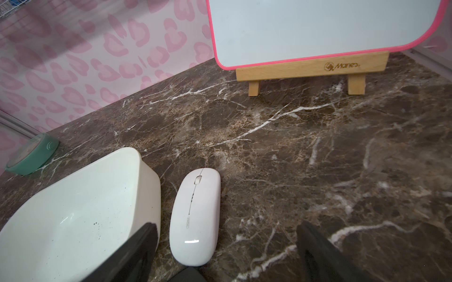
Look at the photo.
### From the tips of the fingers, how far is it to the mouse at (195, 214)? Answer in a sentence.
Measured at the fingertips, my distance to the mouse at (195, 214) is 9.6cm.

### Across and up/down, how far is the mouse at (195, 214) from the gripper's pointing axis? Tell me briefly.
You'd move 3.4cm left and 6.3cm down.

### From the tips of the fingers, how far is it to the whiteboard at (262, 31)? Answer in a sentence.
Measured at the fingertips, my distance to the whiteboard at (262, 31) is 26.0cm.

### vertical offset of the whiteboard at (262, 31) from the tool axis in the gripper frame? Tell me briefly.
Move 12.0cm up.

